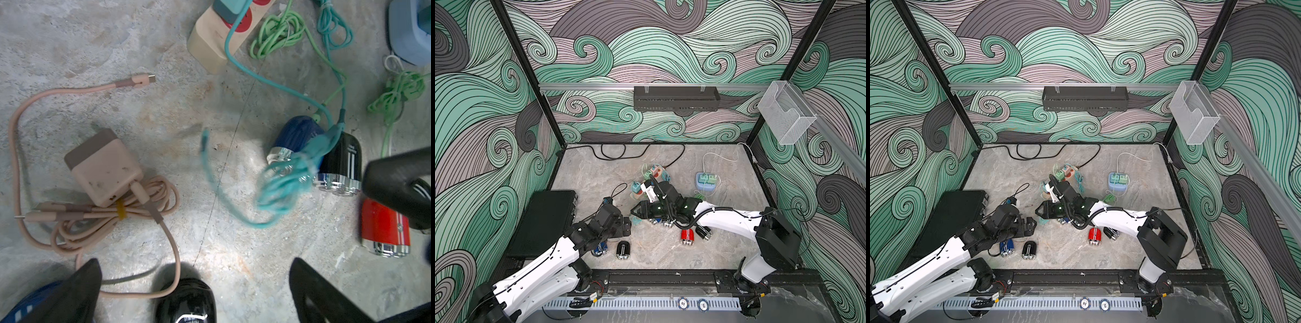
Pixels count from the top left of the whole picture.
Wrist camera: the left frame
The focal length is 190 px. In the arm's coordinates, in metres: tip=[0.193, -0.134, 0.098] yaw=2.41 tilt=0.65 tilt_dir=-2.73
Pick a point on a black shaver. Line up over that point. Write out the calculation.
Black shaver: pixel (341, 160)
Where the gripper would land: (169, 228)
Error right in the image ≈ 0.195 m
Error up in the image ≈ 0.060 m
Image right, in the arm's axes = (cos(yaw), sin(yaw)) = (cos(2.41), sin(2.41)) = (-0.744, 0.668)
Image up, in the arm's axes = (-sin(yaw), cos(yaw)) = (-0.668, -0.744)
Move = error right · image right + error up · image up = 0.195 · (-0.744, 0.668) + 0.060 · (-0.668, -0.744) = (-0.185, 0.086) m
New position = tip + move = (0.193, -0.134) + (-0.185, 0.086) = (0.008, -0.048) m
Length of the move = √((-0.185)² + 0.086²) = 0.204 m
Lined up to begin with (within 0.02 m)? 0.204 ≥ 0.02, so no
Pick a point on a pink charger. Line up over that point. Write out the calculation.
Pink charger: pixel (104, 166)
Where the gripper would land: (169, 228)
Error right in the image ≈ -0.053 m
Error up in the image ≈ 0.050 m
Image right, in the arm's axes = (cos(yaw), sin(yaw)) = (cos(2.41), sin(2.41)) = (-0.744, 0.668)
Image up, in the arm's axes = (-sin(yaw), cos(yaw)) = (-0.668, -0.744)
Move = error right · image right + error up · image up = -0.053 · (-0.744, 0.668) + 0.050 · (-0.668, -0.744) = (0.006, -0.073) m
New position = tip + move = (0.193, -0.134) + (0.006, -0.073) = (0.199, -0.207) m
Length of the move = √(0.006² + (-0.073)²) = 0.073 m
Lined up to begin with (within 0.02 m)? 0.073 ≥ 0.02, so no
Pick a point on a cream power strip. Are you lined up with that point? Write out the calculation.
Cream power strip: pixel (209, 42)
Where the gripper would land: (169, 228)
Error right in the image ≈ 0.036 m
Error up in the image ≈ 0.165 m
Image right, in the arm's axes = (cos(yaw), sin(yaw)) = (cos(2.41), sin(2.41)) = (-0.744, 0.668)
Image up, in the arm's axes = (-sin(yaw), cos(yaw)) = (-0.668, -0.744)
Move = error right · image right + error up · image up = 0.036 · (-0.744, 0.668) + 0.165 · (-0.668, -0.744) = (-0.137, -0.099) m
New position = tip + move = (0.193, -0.134) + (-0.137, -0.099) = (0.056, -0.233) m
Length of the move = √((-0.137)² + (-0.099)²) = 0.169 m
Lined up (within 0.02 m)? 0.169 ≥ 0.02, so no
